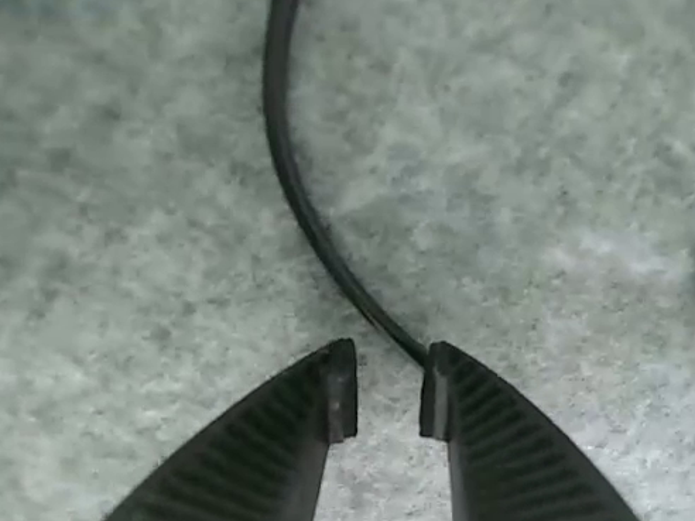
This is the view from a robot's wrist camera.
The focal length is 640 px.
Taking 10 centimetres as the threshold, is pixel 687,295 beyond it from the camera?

Yep.

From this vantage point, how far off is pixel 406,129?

10 centimetres.

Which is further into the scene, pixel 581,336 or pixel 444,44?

Pixel 581,336.

